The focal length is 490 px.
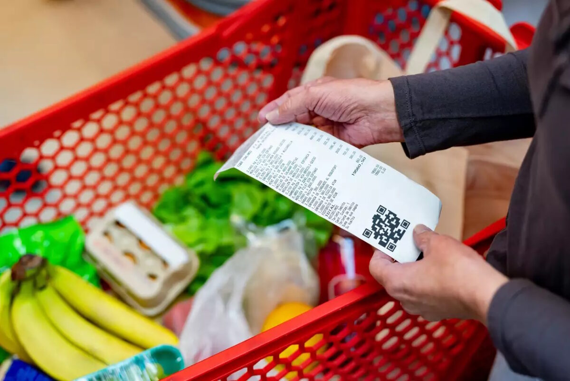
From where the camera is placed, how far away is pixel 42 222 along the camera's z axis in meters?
0.82

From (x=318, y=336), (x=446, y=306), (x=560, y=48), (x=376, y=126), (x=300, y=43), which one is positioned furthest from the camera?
(x=300, y=43)

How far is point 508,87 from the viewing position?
50 centimetres

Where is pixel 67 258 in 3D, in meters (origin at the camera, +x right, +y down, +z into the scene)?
(-0.34, 0.11, 0.77)

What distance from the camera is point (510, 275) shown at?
405mm

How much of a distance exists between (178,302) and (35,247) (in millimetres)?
229

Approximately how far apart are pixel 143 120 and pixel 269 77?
364 millimetres

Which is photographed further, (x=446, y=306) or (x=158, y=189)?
(x=158, y=189)

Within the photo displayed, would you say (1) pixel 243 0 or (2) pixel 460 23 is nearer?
(2) pixel 460 23

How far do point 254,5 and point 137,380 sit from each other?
0.54 m

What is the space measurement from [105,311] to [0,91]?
2.61 ft

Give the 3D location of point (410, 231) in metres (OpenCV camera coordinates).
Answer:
(0.12, 0.04, 0.48)

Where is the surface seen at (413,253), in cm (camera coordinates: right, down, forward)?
(12, 6, 47)

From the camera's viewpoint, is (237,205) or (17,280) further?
(237,205)

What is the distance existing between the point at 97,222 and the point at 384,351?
0.51 meters

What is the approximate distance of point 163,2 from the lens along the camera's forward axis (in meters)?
1.33

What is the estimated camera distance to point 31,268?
0.63 metres

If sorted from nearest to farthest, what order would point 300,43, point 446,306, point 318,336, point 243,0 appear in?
1. point 446,306
2. point 318,336
3. point 300,43
4. point 243,0

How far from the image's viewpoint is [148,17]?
4.48ft

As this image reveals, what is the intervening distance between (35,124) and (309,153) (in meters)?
0.37

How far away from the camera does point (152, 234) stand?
780 mm

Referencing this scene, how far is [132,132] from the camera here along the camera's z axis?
2.59ft

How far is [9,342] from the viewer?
64cm
